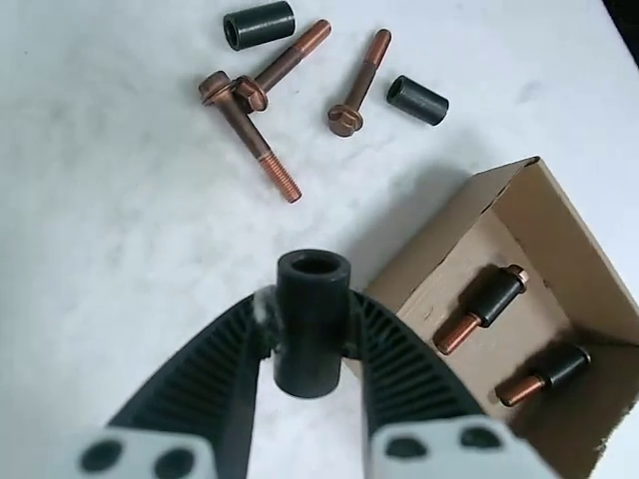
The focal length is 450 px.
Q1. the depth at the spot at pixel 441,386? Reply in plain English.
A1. Looks like 9.4 cm.

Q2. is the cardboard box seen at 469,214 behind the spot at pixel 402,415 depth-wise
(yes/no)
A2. yes

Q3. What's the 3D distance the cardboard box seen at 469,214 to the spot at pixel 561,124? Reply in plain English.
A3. About 16.2 cm apart.

